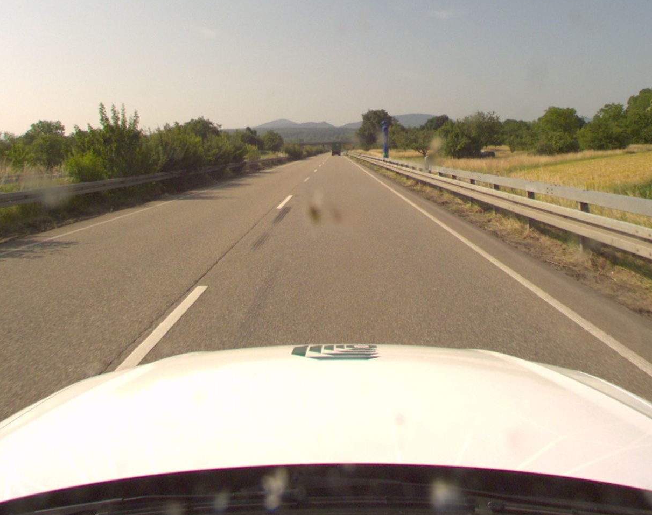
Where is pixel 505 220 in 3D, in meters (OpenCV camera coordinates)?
(3.70, -0.76, 10.78)

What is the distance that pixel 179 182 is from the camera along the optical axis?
23216mm

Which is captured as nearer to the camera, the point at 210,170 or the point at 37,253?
the point at 37,253

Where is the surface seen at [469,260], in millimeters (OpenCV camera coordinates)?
(1926, 22, 7146)

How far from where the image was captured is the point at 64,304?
5.49 meters

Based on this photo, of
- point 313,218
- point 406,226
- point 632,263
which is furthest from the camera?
point 313,218

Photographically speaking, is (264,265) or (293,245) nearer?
(264,265)

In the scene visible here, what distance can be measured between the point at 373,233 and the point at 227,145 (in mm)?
28040

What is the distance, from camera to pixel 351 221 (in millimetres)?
11094

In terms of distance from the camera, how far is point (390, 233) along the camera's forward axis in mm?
9603

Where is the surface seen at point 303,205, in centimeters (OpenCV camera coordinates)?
(-59, -141, 1435)

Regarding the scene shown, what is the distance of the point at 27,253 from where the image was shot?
8.22 metres

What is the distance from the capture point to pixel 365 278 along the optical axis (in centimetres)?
637

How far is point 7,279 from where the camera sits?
6.63 metres

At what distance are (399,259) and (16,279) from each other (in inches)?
190

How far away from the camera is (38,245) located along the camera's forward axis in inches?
349

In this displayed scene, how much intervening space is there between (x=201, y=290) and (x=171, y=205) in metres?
9.89

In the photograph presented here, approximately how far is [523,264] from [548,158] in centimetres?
5527

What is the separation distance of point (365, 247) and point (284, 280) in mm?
2189

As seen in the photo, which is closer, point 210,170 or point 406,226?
point 406,226

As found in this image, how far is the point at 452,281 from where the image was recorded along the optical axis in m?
6.16

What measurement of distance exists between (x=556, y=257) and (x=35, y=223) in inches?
440

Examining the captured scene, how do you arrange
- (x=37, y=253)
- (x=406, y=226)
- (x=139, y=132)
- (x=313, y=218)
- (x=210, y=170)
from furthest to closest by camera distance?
(x=210, y=170), (x=139, y=132), (x=313, y=218), (x=406, y=226), (x=37, y=253)
